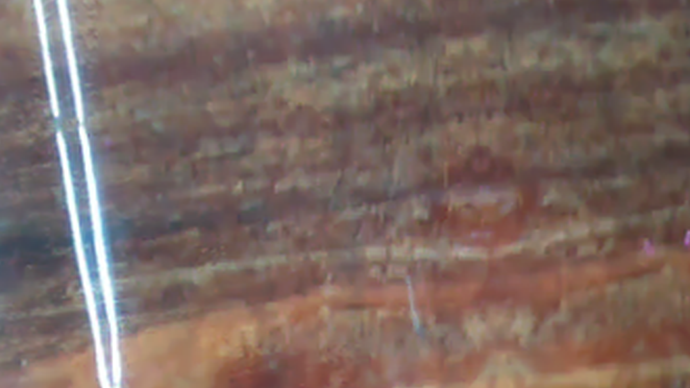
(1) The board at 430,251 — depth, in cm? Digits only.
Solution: 42.1
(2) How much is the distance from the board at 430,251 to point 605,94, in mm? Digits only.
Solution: 104
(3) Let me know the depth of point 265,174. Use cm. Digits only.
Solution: 42.6
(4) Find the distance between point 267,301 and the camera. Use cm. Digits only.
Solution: 43.1
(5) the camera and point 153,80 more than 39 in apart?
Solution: no
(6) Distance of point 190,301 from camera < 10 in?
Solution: no
